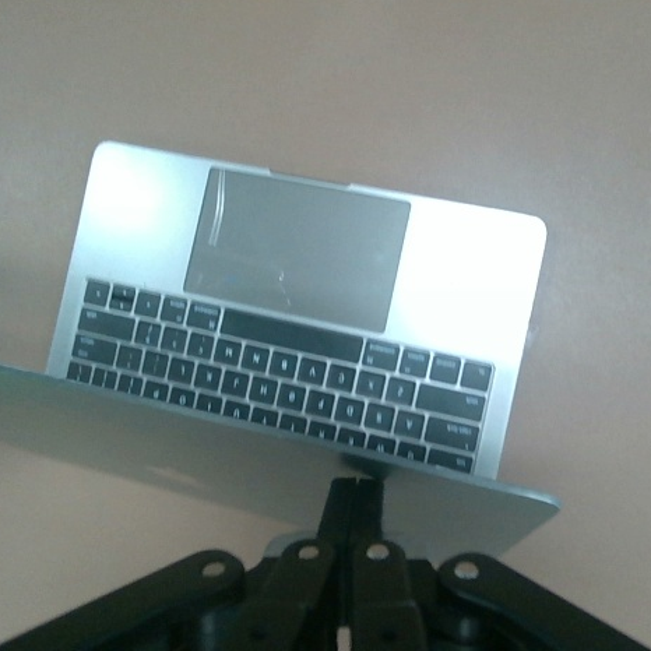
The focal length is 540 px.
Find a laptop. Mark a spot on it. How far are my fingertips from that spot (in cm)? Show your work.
Where the fingertips would meet: pixel (360, 514), depth: about 16.4 cm
Laptop: pixel (354, 316), depth: about 33.5 cm
Ahead = object depth - fingertip depth = 33.5 - 16.4 = 17.1 cm
Right of the fingertips: about -1.5 cm
Down from the fingertips: about -6.1 cm
Distance = sqrt(ahead^2 + right^2 + down^2) = sqrt(17.1^2 + (-1.5)^2 + (-6.1)^2) = 18.2 cm
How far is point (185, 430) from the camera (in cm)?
17.2
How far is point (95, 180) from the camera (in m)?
0.36
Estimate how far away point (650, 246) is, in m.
0.33
